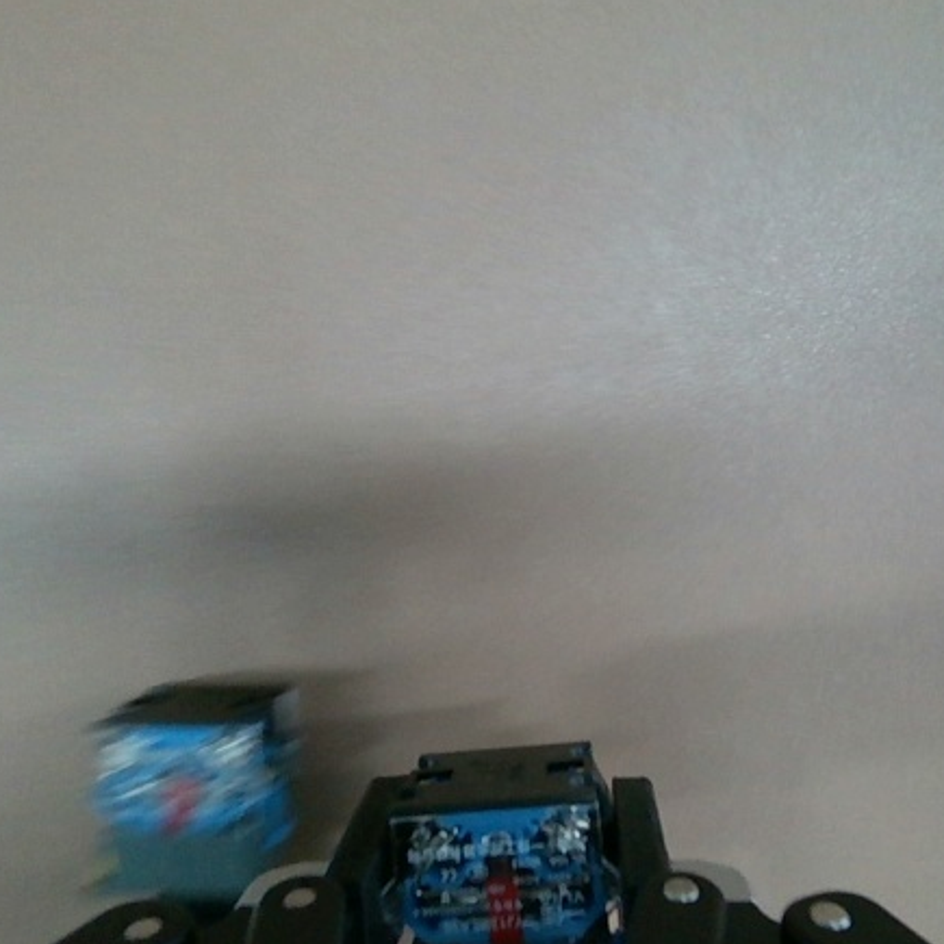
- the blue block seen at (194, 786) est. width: 42 mm
